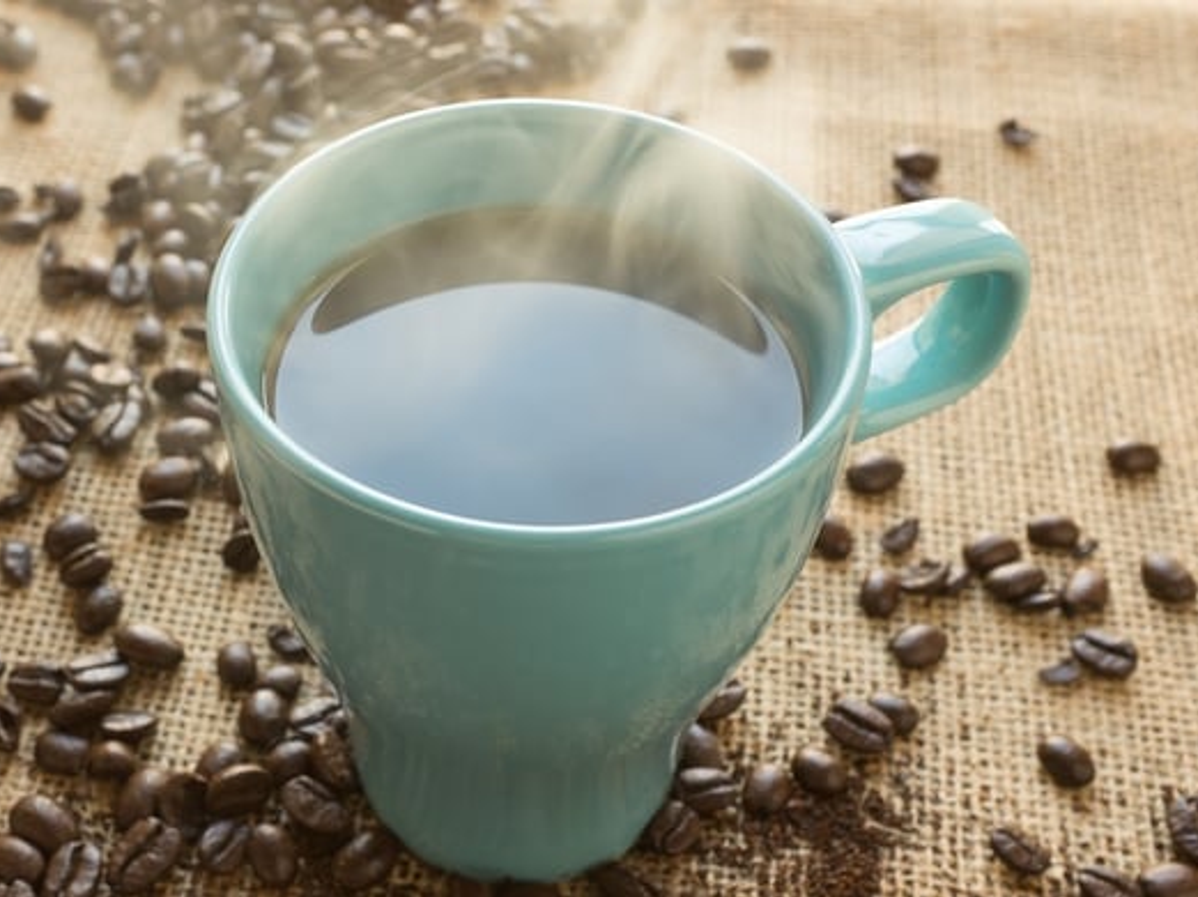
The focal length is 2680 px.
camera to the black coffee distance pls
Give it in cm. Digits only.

38

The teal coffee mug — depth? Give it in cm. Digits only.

34

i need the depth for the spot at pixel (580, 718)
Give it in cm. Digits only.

37

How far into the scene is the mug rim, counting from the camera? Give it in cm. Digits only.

33

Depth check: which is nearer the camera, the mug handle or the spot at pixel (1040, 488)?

mug handle

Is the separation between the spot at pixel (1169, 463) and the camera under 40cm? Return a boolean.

False

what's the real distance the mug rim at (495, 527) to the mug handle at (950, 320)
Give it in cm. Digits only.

9

